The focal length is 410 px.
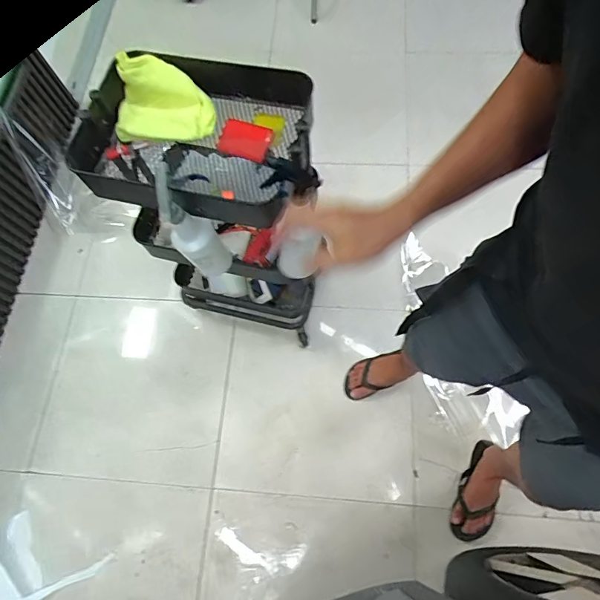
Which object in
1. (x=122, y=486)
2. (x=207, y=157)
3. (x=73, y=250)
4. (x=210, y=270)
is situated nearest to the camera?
(x=210, y=270)

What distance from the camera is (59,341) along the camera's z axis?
4.901 feet

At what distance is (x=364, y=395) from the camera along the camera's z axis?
4.291 ft

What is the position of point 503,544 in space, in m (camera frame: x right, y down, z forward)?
(0.567, 0.680, 1.153)

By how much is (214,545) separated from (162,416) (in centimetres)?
41.9

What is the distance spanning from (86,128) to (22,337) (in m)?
1.005

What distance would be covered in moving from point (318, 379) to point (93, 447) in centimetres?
75.4

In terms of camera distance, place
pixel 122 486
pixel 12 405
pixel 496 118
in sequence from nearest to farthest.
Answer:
pixel 496 118 < pixel 122 486 < pixel 12 405

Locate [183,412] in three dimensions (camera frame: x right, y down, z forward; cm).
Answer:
(-38.3, 37.1, 136.7)

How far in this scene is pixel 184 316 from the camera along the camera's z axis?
1.460 m

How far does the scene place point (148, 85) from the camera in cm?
83.9

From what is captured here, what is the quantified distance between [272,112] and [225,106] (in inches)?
3.88

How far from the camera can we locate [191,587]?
1181mm

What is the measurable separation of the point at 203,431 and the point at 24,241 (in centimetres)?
96.6

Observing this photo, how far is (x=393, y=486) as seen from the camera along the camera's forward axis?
1244mm

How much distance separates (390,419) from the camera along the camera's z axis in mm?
1295

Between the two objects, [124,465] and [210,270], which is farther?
[124,465]

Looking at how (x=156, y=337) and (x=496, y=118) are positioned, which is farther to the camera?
(x=156, y=337)

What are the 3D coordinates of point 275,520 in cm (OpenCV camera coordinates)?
(-7.1, 65.2, 122.3)

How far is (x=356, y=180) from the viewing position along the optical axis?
5.439ft

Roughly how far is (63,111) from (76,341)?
974 mm

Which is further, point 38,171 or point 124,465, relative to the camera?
point 38,171

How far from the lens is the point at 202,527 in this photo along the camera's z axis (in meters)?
1.230
